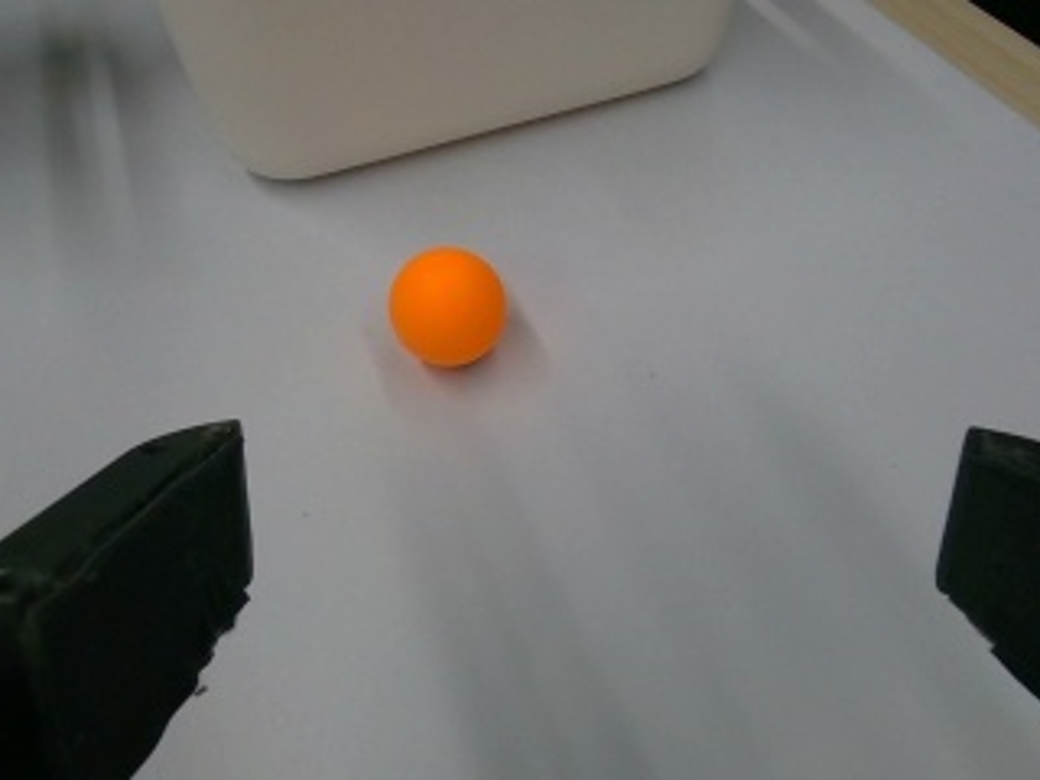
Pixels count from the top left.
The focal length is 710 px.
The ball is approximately 39 mm in width.
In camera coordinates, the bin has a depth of 278 mm.
